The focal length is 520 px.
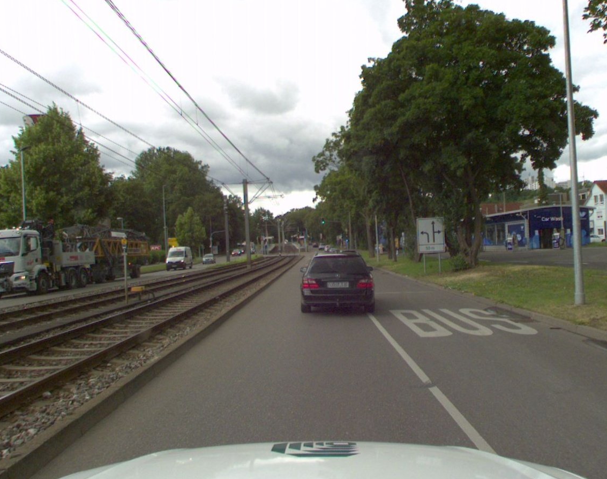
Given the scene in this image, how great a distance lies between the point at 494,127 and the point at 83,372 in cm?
1952

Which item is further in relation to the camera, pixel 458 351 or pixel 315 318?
pixel 315 318

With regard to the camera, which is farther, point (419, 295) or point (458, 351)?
point (419, 295)

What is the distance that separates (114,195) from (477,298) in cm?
2947

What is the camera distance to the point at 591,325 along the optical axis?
348 inches

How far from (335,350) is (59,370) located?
384cm

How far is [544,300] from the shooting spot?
39.3 ft

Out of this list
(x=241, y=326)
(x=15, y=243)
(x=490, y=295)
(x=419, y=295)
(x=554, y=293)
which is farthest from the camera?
(x=15, y=243)

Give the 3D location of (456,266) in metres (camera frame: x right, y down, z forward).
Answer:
(6.80, 1.20, 23.02)

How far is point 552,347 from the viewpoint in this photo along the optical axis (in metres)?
7.78

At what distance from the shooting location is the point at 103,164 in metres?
36.6

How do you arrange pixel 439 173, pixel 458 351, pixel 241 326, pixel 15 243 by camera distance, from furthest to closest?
pixel 15 243 > pixel 439 173 > pixel 241 326 > pixel 458 351

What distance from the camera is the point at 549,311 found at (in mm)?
10544

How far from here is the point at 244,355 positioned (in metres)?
7.59

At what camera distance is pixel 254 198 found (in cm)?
4406

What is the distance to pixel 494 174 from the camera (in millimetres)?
25727

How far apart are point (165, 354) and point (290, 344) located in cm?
212

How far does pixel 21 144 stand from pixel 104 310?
90.2ft

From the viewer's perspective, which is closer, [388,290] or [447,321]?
[447,321]

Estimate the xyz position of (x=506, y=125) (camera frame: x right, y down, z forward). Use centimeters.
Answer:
(788, -435, 2011)

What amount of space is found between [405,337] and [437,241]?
53.0 ft

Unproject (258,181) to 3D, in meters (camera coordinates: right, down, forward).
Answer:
(-3.68, -4.75, 43.12)

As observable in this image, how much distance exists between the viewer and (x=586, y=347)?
7760mm
